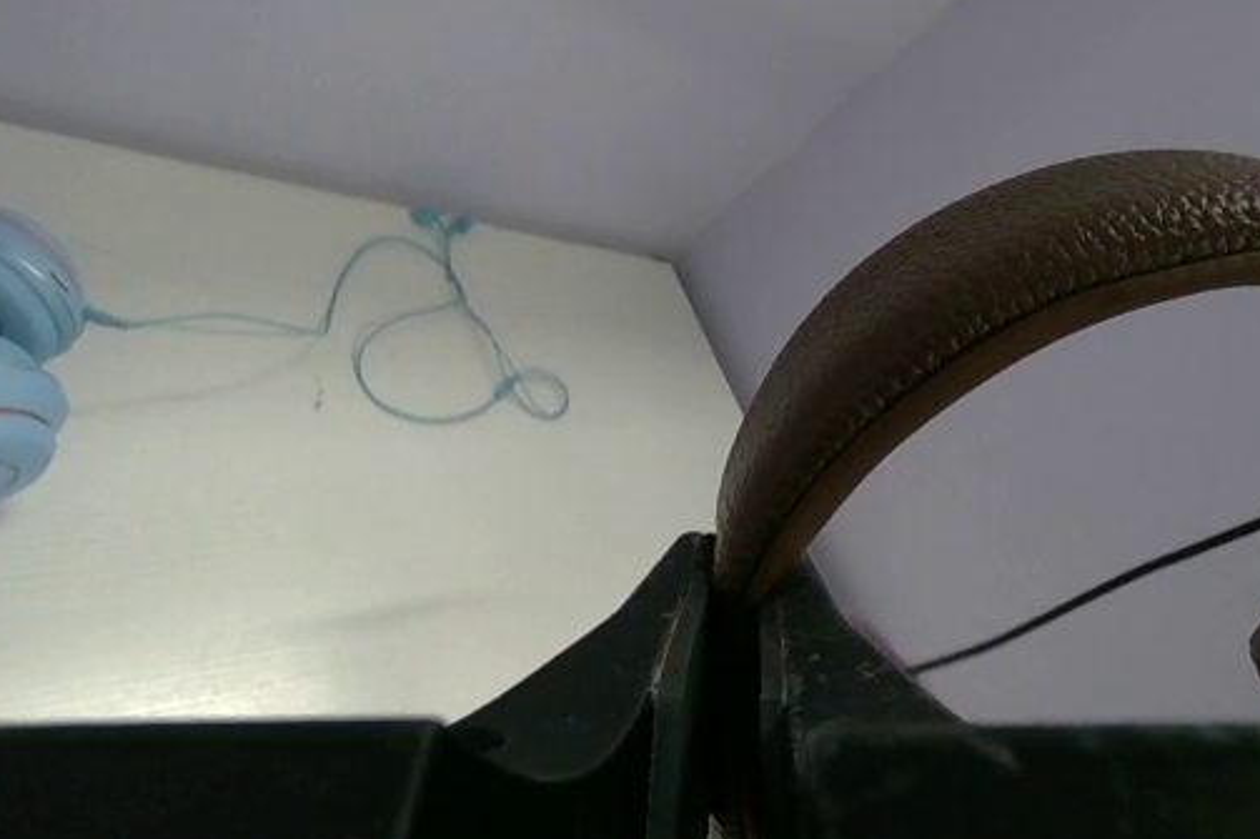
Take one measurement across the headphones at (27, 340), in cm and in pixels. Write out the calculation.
Real span: about 12.8 cm
Opposite edges: (27, 221), (27, 487)
Span in the image = 487 - 221 = 266 px
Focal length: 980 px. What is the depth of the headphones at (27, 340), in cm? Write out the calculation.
Depth = focal length * real span / span in the image = 980 * 12.8 / 266 = 47.2 cm
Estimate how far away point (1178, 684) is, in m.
0.766
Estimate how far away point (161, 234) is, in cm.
60.1
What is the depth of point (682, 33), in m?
0.757
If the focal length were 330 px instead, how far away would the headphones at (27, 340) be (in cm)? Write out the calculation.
Depth = focal length * real span / span in the image = 330 * 12.8 / 266 = 15.9 cm
